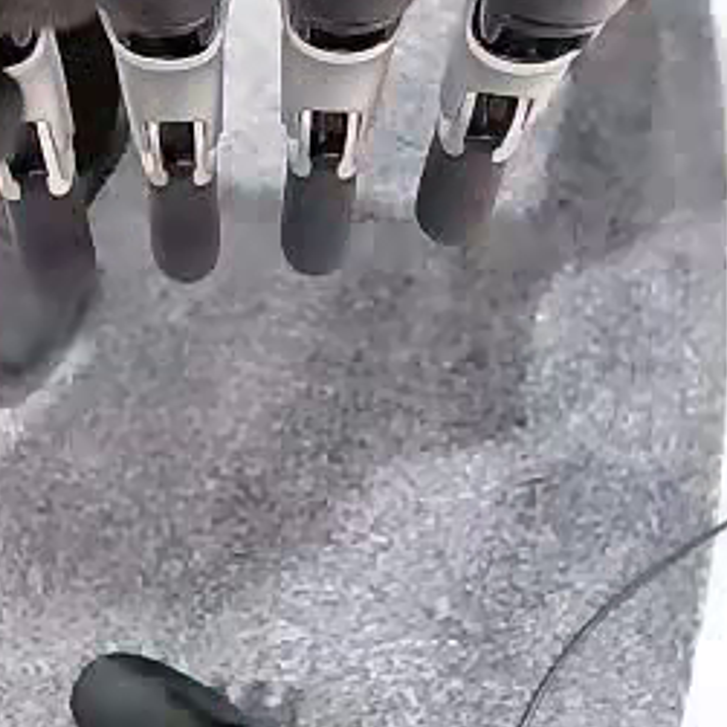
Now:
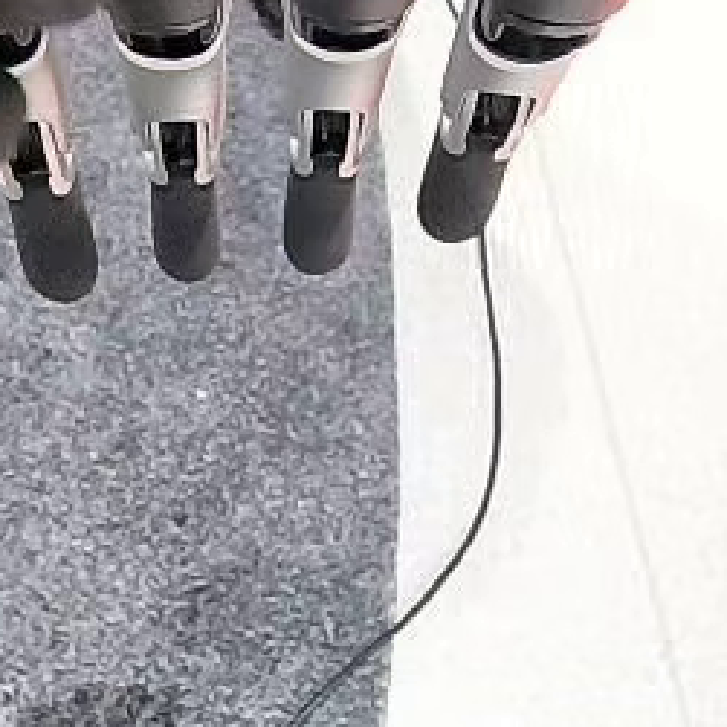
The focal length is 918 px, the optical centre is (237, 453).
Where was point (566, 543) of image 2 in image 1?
out of view
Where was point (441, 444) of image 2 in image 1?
out of view
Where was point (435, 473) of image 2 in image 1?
out of view
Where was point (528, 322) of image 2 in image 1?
out of view
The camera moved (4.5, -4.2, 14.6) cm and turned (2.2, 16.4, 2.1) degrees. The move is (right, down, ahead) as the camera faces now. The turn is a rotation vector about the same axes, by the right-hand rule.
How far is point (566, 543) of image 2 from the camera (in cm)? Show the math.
In image 1: out of view, so can't triangulate
Depth ~ 66.5 cm
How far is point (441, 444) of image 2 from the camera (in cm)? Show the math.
In image 1: out of view, so can't triangulate
Depth ~ 66.7 cm
